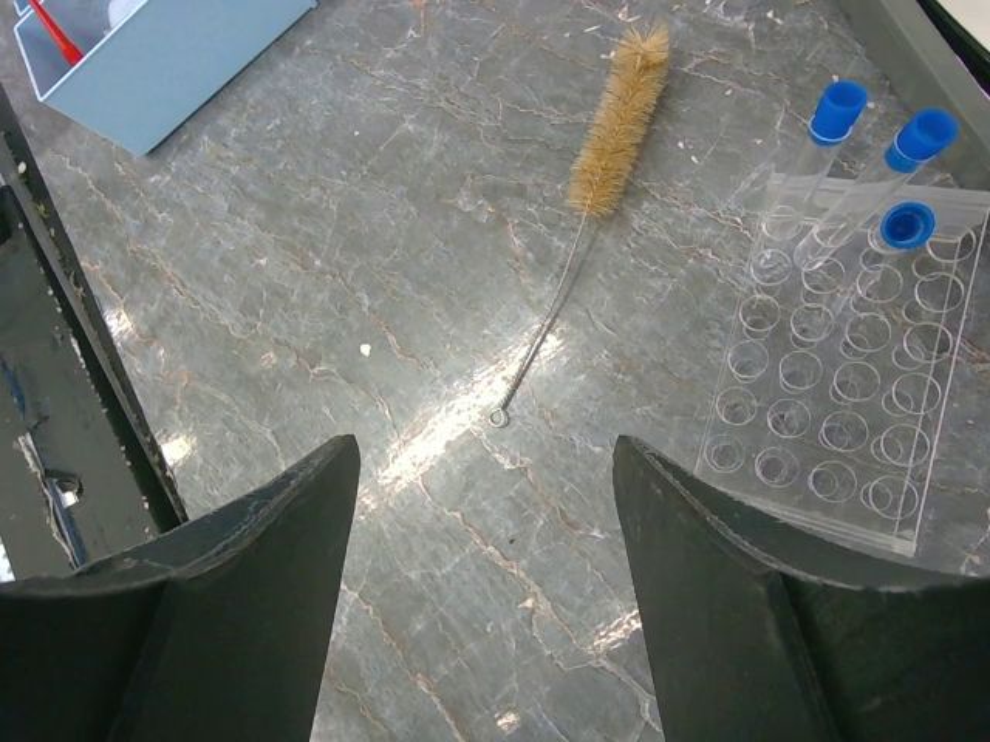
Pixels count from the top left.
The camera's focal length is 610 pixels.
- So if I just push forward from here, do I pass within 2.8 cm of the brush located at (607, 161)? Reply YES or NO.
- NO
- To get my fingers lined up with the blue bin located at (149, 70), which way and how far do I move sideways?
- left 21.1 cm
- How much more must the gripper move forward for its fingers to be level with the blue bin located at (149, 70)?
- approximately 30.8 cm
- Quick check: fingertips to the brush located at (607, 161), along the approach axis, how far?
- approximately 17.7 cm
